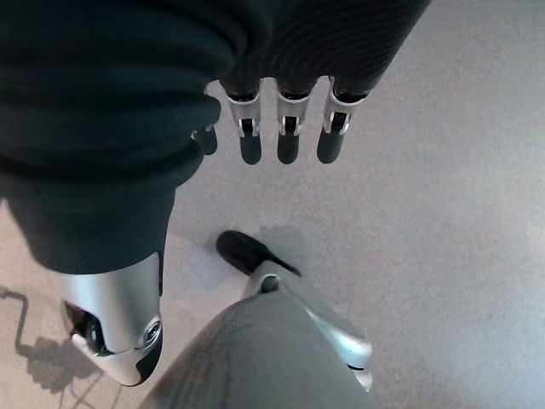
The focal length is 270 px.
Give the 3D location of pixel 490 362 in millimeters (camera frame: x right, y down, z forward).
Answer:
(459, 290, 537)

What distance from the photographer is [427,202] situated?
575 mm

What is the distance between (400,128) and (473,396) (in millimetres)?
565

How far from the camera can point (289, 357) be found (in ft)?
0.526

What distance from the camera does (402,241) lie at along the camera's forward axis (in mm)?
567

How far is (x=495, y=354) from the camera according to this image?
1.765ft

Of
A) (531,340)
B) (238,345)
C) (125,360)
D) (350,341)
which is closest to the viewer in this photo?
(125,360)

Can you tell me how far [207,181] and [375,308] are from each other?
44.0 centimetres

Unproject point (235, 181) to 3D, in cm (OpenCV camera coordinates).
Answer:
(-5.4, -7.8, 58.9)

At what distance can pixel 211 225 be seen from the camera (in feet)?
1.900

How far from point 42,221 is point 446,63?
80.2 centimetres

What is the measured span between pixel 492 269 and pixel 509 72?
446 mm

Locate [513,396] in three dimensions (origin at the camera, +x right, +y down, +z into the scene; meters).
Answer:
(0.506, 0.357, 0.527)

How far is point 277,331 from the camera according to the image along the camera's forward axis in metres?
0.187

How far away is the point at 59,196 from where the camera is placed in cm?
6.0

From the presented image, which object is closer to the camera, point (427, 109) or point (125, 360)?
point (125, 360)

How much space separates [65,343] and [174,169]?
66.8 cm

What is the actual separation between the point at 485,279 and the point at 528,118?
37.2cm

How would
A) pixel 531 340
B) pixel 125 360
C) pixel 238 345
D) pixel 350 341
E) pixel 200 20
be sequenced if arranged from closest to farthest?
1. pixel 200 20
2. pixel 125 360
3. pixel 238 345
4. pixel 350 341
5. pixel 531 340

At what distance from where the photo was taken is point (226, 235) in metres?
0.562

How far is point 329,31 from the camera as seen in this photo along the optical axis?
7.4 cm

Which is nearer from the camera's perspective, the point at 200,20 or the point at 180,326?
the point at 200,20

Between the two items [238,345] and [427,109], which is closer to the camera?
[238,345]
